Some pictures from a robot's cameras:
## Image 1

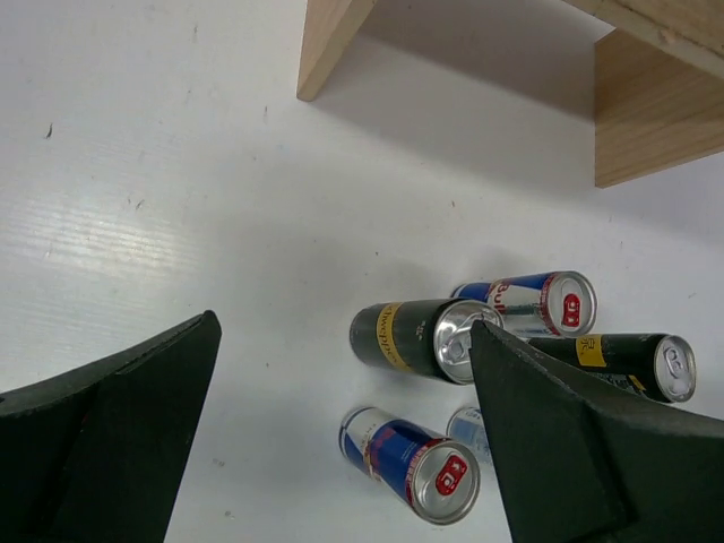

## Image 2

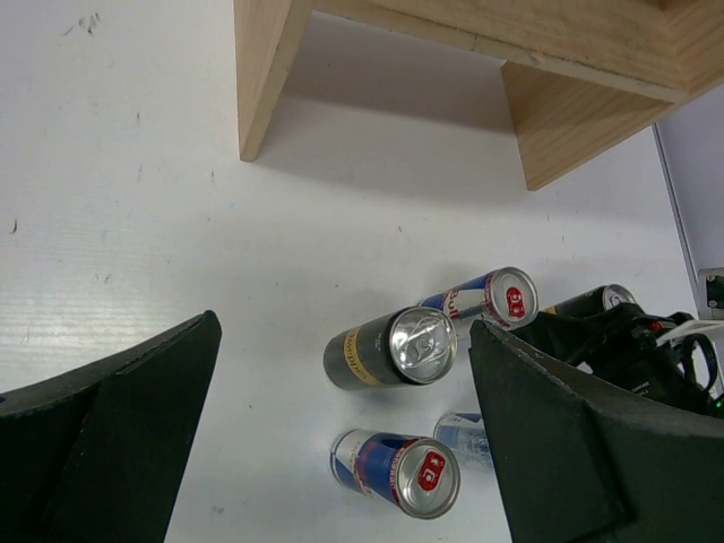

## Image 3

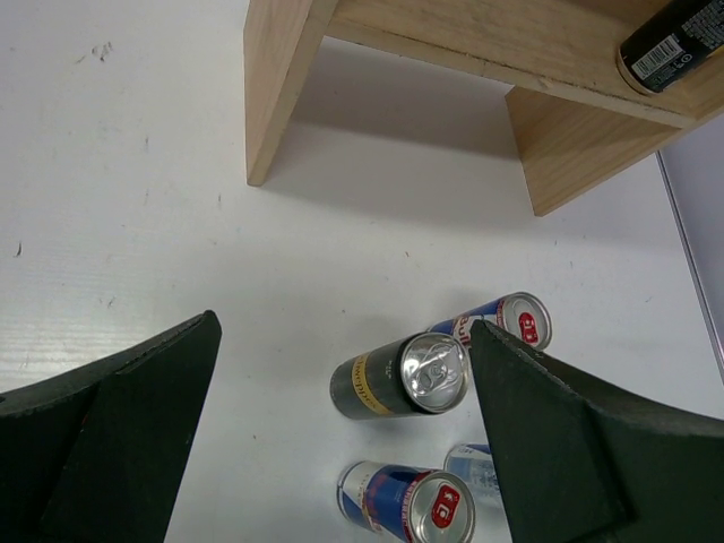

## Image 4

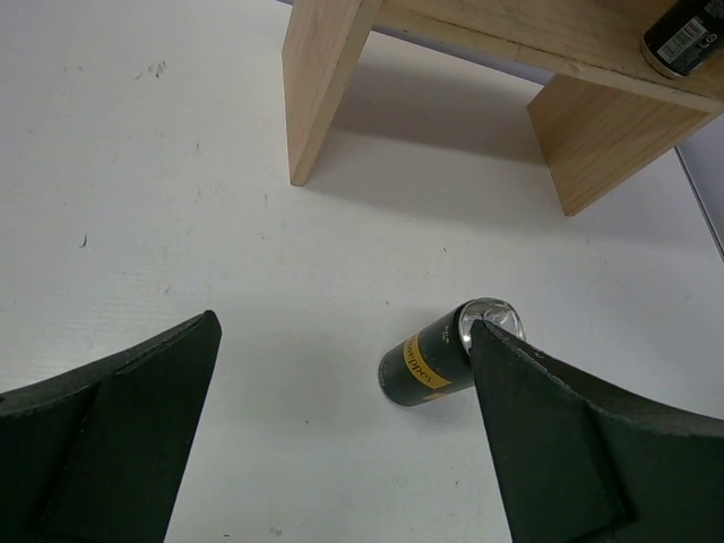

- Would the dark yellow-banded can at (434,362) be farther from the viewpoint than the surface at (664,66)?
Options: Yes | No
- No
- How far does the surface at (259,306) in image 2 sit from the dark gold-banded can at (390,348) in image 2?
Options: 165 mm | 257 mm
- 165 mm
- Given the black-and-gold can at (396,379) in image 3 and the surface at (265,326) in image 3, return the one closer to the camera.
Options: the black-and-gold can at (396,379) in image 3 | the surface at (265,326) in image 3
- the black-and-gold can at (396,379) in image 3
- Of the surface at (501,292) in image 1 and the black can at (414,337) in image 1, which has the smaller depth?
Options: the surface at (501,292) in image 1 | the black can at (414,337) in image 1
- the black can at (414,337) in image 1
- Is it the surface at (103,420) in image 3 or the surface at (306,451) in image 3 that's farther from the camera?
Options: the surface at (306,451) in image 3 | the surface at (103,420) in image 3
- the surface at (306,451) in image 3
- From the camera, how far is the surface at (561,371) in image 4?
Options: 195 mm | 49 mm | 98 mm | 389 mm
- 98 mm
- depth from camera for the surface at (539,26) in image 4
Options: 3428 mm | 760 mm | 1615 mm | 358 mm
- 358 mm
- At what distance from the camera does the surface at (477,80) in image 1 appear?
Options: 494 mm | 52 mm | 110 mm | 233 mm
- 494 mm
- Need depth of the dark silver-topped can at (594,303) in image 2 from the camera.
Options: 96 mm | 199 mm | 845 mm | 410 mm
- 410 mm
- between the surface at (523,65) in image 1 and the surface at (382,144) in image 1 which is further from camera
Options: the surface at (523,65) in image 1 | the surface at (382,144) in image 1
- the surface at (523,65) in image 1
